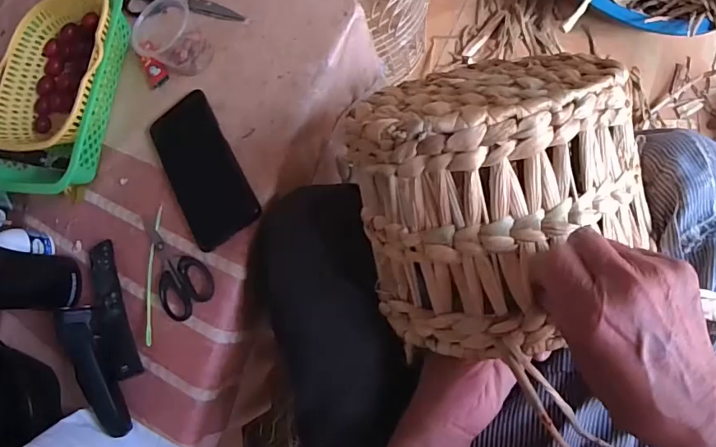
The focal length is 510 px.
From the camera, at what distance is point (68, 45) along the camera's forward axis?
558mm

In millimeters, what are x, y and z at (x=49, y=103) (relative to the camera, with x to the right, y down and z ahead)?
(-404, -151, 549)

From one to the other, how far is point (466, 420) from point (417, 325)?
8.7cm

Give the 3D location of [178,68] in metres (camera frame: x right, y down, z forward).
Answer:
(-0.199, -0.167, 0.508)

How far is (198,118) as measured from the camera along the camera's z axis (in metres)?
0.51

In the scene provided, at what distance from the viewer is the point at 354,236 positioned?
0.41m

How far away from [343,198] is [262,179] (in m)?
0.11

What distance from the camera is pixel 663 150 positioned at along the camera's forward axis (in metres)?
0.39

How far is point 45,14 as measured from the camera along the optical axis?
517mm

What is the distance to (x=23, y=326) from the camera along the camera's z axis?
0.54 metres

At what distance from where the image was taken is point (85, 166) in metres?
0.50

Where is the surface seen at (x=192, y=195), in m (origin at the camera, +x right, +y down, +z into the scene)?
(-0.168, -0.028, 0.492)

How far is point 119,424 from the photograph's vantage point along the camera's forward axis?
1.525 ft

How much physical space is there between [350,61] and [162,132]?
217 mm

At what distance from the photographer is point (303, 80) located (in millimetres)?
488
